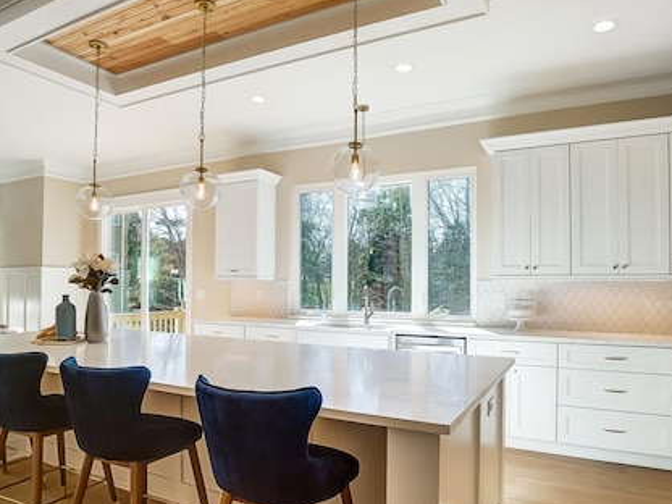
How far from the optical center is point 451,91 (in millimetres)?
3888

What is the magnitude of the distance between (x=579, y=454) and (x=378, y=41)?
3.18 metres

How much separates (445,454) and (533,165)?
2873 millimetres

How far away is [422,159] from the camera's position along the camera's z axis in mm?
4417

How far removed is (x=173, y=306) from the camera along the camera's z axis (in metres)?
5.99

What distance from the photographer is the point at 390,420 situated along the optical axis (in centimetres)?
132

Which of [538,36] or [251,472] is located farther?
[538,36]

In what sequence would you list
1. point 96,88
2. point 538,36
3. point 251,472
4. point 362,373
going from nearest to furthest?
point 251,472, point 362,373, point 538,36, point 96,88

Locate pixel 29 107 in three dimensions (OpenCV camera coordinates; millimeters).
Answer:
(-2783, -1302, 4486)

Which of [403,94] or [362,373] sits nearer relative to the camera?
[362,373]

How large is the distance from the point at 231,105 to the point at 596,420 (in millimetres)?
3931

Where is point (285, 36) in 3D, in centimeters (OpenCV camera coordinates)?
(-32, -139, 313)

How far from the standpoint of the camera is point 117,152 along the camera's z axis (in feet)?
19.3

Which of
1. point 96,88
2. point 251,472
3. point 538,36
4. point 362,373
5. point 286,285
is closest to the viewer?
point 251,472

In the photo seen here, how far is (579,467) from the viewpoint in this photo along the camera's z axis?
9.87 ft

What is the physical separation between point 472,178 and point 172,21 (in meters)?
2.65

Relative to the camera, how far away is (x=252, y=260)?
4.86 m

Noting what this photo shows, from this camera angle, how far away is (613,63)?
331 cm

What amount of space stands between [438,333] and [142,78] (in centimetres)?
311

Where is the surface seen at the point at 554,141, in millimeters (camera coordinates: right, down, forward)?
(1700, -848, 3551)

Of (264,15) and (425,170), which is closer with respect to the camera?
(264,15)

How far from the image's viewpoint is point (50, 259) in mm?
6527

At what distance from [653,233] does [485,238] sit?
4.18 ft
